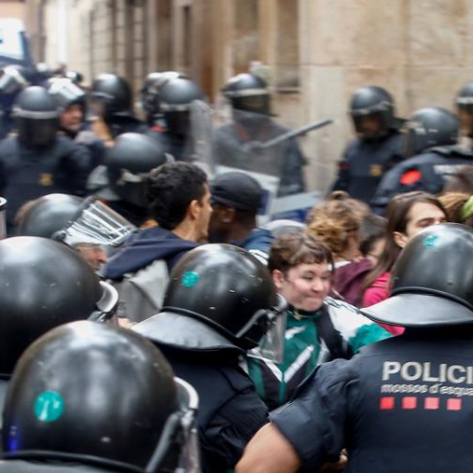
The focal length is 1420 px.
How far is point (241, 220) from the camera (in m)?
6.062
